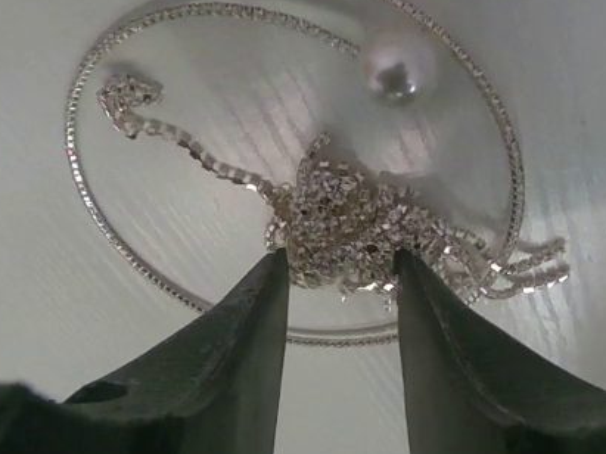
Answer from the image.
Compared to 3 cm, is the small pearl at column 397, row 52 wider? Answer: no
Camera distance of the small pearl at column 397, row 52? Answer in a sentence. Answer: The depth is 12.1 cm.
